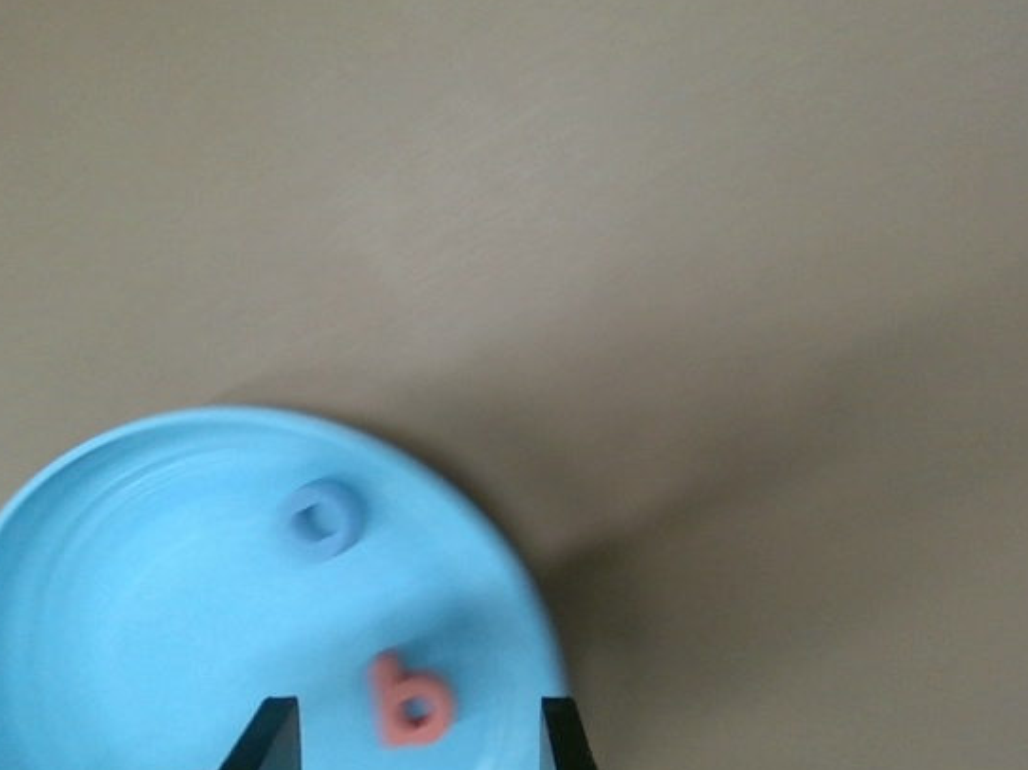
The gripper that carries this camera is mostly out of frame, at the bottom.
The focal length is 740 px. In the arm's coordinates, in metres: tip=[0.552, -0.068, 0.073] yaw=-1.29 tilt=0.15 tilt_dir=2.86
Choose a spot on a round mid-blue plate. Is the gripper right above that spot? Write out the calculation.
Round mid-blue plate: pixel (207, 562)
Spot straight below the gripper: (449, 602)
Offset right in the picture ≈ -0.081 m
Offset up in the picture ≈ 0.011 m
Picture right, in the arm's axes = (cos(yaw), sin(yaw)) = (cos(-1.29), sin(-1.29)) = (0.277, -0.961)
Picture up, in the arm's axes = (-sin(yaw), cos(yaw)) = (0.961, 0.277)
Move = offset right × picture right + offset up × picture up = -0.081 × (0.277, -0.961) + 0.011 × (0.961, 0.277) = (-0.012, 0.081) m
New position = tip + move = (0.552, -0.068) + (-0.012, 0.081) = (0.540, 0.013) m
Distance to move = √((-0.012)² + 0.081²) = 0.082 m
Lined up (within 0.02 m)? 0.082 ≥ 0.02, so no
